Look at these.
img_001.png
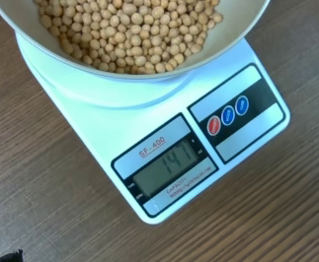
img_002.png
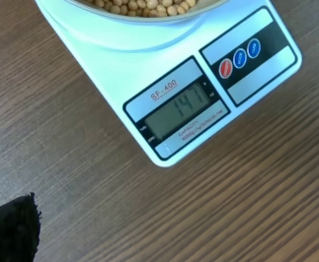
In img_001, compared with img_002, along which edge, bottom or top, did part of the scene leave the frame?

Bottom

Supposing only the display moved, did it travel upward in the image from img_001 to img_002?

Yes

